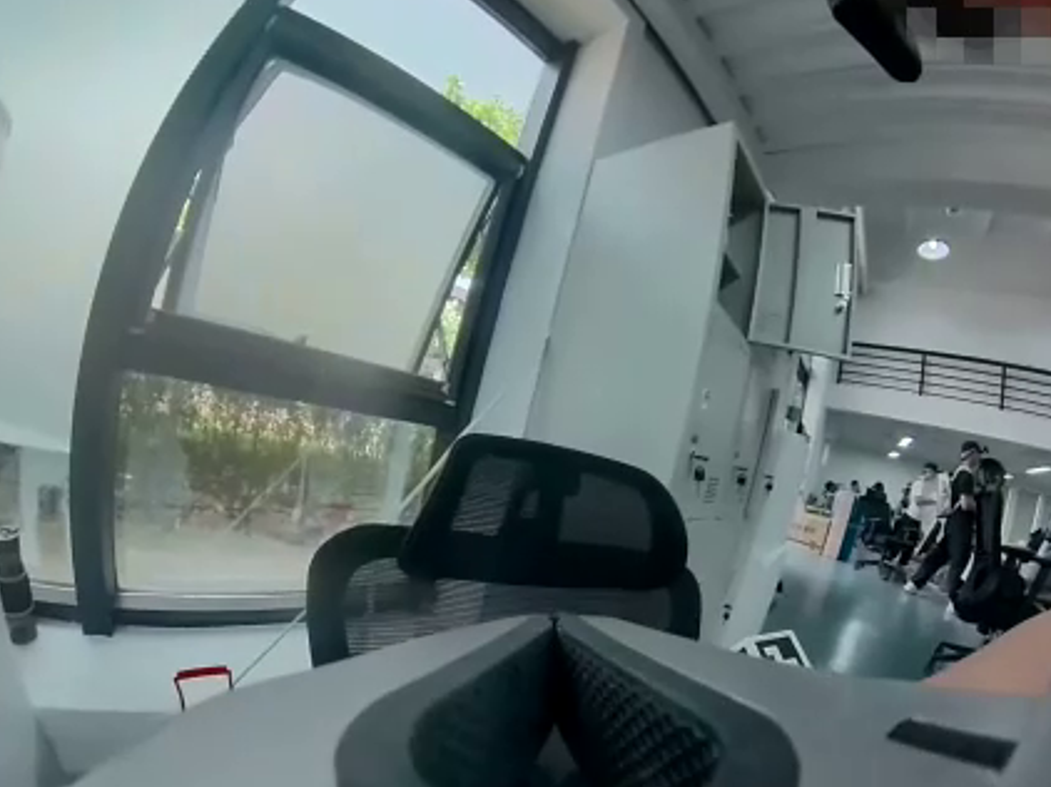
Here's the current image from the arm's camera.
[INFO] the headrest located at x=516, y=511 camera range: 44.1 cm.
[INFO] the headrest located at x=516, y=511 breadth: 17.6 cm.
